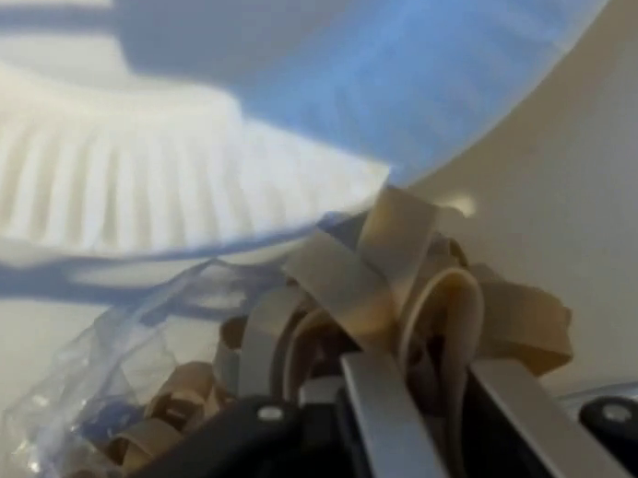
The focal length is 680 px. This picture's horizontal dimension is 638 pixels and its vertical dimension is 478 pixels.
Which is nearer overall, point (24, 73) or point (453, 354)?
point (453, 354)

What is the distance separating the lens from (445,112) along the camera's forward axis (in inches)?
6.34

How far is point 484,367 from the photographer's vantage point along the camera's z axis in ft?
0.440

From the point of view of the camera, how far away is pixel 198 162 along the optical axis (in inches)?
6.75

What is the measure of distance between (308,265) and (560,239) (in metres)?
0.093

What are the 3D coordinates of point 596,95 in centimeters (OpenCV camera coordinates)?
(6.9, -3.6, 17.8)

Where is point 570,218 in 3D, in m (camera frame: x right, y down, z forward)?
(0.072, -0.006, 0.201)

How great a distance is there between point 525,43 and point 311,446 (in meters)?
0.098

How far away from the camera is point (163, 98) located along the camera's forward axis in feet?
0.560

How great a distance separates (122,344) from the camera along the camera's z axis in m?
0.220

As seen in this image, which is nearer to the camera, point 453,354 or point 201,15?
point 453,354

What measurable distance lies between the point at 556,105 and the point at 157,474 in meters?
0.137

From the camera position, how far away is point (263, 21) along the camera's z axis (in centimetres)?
16.1

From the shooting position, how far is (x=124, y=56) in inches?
6.46

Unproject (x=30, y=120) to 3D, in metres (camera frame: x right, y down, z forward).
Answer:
(-0.073, -0.030, 0.168)

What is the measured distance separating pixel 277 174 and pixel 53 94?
60mm

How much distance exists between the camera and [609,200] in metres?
0.198

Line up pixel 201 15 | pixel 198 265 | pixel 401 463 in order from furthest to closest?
pixel 198 265 → pixel 201 15 → pixel 401 463

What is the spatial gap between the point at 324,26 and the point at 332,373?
0.081 metres

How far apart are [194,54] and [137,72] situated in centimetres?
1.5

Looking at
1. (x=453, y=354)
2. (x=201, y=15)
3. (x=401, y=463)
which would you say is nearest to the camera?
(x=401, y=463)

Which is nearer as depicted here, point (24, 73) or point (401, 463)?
point (401, 463)

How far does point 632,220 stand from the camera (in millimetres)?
203
